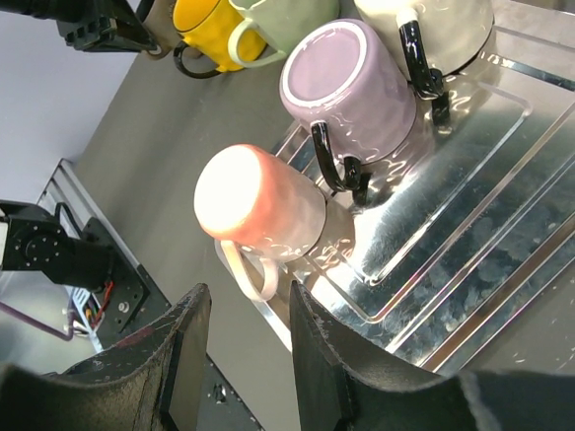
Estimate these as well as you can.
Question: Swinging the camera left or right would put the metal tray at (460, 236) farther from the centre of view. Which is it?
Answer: Left.

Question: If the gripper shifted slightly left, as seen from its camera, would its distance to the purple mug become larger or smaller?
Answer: Larger.

